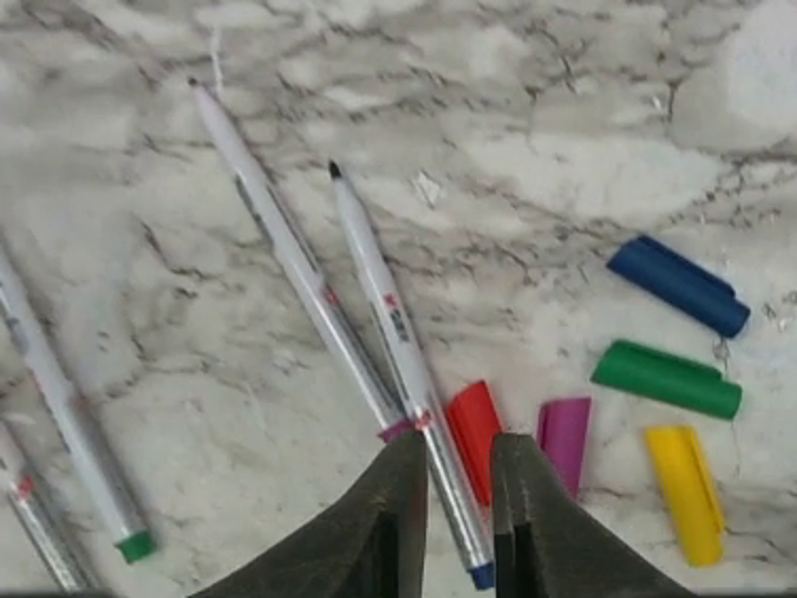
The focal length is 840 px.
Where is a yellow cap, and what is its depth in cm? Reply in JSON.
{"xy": [675, 448], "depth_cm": 23.5}
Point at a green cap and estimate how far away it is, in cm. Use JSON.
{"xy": [643, 372], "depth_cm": 23.6}
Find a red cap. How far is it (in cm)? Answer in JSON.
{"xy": [473, 414], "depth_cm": 24.3}
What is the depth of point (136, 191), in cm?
26.4
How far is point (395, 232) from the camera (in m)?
0.25
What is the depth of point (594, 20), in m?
0.25
